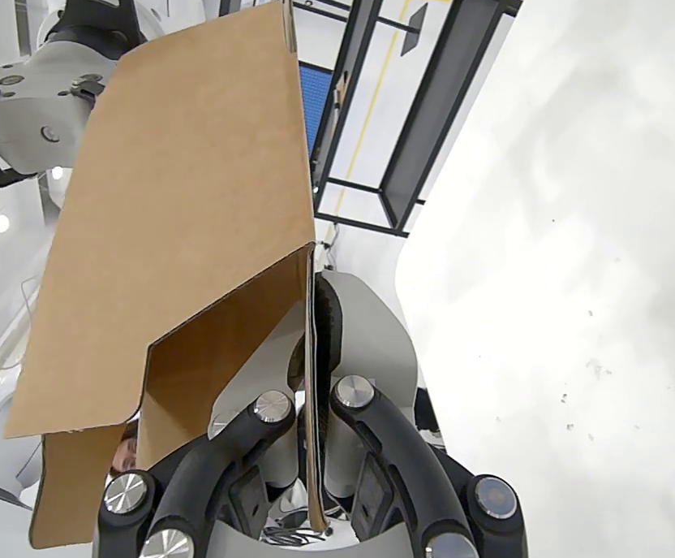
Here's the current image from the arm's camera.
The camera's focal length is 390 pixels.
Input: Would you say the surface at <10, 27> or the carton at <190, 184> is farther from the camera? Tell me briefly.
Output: It would be the surface at <10, 27>.
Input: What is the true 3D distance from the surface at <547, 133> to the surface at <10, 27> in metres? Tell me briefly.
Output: I'd say 5.182 metres.
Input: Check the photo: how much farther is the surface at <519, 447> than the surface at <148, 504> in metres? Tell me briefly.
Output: About 0.260 metres further away.
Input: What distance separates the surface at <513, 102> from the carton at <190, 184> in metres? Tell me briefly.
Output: Around 0.404 metres.
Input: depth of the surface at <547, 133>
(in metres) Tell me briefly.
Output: It's roughly 0.360 metres from the lens.
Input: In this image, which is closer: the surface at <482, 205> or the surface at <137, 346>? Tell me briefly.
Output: The closer one is the surface at <137, 346>.
